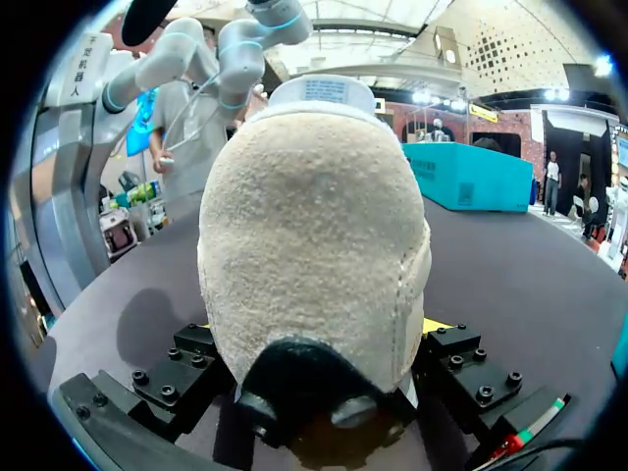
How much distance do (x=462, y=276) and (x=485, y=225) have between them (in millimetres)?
203

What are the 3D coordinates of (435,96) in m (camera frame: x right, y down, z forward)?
(2.876, -3.881, 3.974)

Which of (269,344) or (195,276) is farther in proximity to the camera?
(195,276)

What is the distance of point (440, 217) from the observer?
33.6cm

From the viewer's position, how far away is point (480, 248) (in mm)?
221

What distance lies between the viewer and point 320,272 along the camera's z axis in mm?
46

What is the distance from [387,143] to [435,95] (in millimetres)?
6219

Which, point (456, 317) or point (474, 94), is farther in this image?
point (474, 94)

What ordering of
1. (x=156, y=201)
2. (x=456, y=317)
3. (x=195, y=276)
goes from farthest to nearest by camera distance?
(x=156, y=201)
(x=195, y=276)
(x=456, y=317)

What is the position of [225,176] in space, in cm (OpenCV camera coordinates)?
(-2.7, -1.7, 4.7)

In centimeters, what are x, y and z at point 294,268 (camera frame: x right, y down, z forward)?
(-0.7, 0.6, 4.6)

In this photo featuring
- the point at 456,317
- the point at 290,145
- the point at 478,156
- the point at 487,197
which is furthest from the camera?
the point at 487,197

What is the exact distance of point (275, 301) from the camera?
46 mm

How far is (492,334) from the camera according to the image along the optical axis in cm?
10.5

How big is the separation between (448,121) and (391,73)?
197.7 centimetres

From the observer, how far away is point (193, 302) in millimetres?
156

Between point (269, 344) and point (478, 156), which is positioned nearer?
point (269, 344)

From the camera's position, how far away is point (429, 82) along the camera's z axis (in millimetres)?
3849

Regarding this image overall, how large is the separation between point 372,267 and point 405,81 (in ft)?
20.62

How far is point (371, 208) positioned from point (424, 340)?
65mm

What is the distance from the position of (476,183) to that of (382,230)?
433 millimetres

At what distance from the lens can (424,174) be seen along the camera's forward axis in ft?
1.54

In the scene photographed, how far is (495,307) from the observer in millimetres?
127
